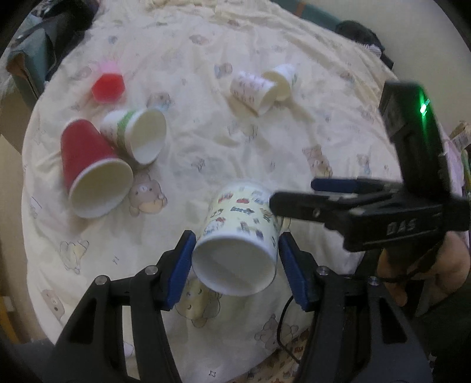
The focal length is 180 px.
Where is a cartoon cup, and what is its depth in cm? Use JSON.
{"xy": [234, 257], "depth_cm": 9.6}
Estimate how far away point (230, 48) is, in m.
0.374
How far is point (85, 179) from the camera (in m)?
0.132
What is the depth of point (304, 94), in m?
0.362
